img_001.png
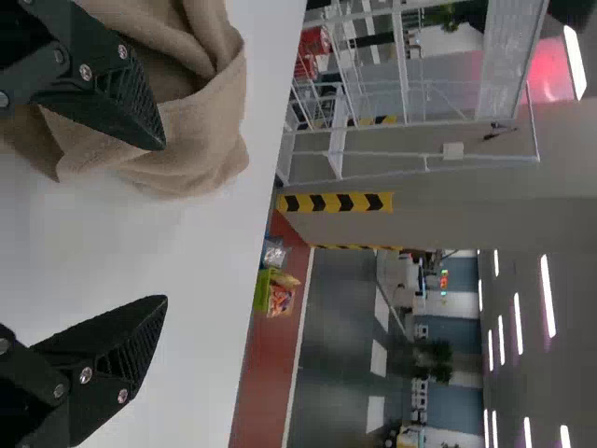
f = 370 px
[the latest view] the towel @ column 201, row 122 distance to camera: 0.27 m
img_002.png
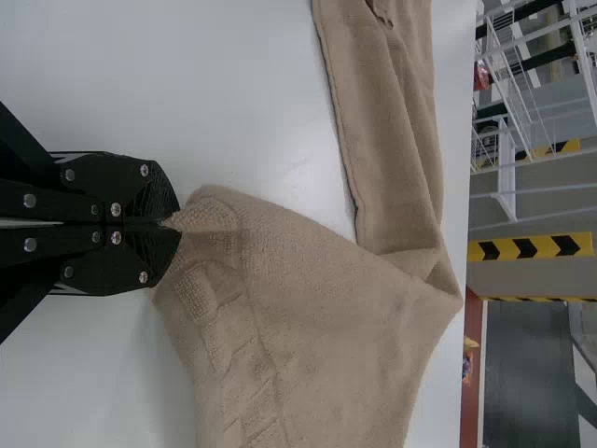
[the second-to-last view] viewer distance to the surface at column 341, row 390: 4.35 m
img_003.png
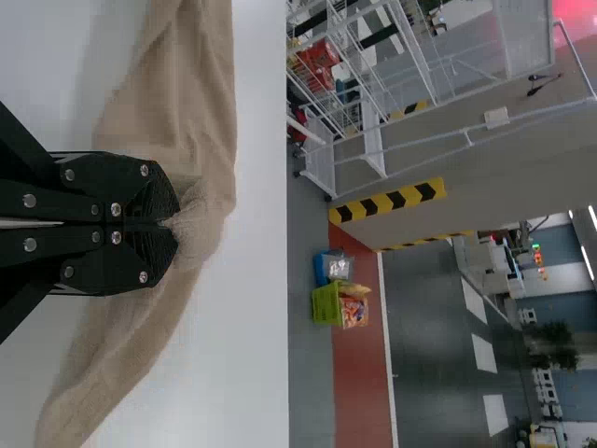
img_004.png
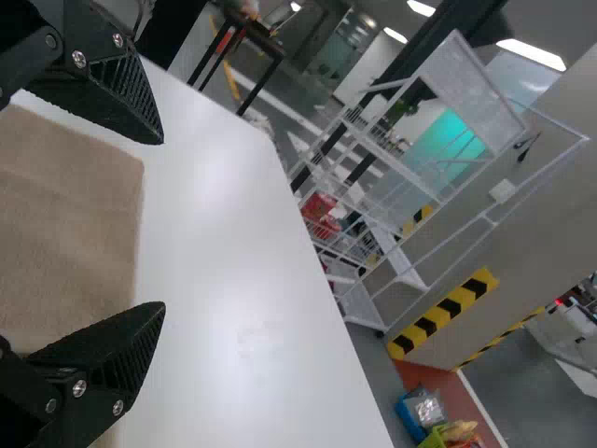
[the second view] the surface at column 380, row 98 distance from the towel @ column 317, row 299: 0.23 m
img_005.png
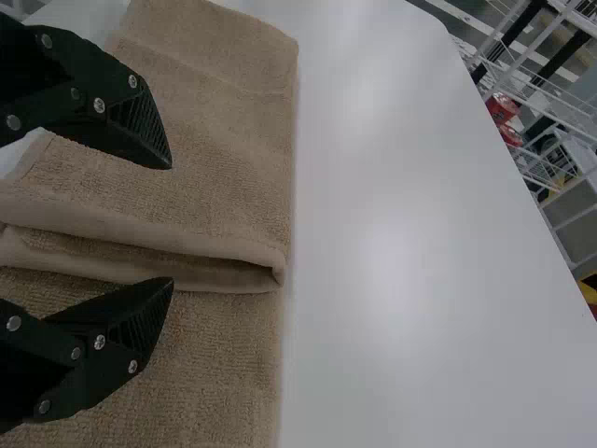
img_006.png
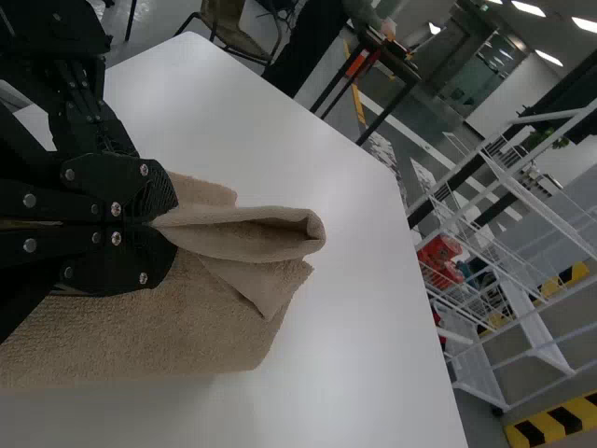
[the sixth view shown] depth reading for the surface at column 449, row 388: 0.48 m
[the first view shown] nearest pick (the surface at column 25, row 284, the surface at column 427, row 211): the surface at column 25, row 284
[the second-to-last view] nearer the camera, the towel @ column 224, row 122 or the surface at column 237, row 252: the surface at column 237, row 252
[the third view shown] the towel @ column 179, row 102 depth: 0.48 m
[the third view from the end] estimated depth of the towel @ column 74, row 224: 0.38 m
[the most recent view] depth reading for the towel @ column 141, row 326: 0.26 m
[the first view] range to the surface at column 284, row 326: 2.74 m
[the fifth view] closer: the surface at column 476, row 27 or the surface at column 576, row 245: the surface at column 576, row 245
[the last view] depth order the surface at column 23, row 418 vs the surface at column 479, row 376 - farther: the surface at column 479, row 376
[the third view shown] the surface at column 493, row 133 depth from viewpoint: 2.15 m
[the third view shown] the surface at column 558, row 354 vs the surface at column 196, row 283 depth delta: 10.98 m
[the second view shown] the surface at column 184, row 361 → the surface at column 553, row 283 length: 2.65 m
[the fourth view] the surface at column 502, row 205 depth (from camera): 2.11 m
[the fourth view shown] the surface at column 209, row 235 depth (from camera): 0.55 m
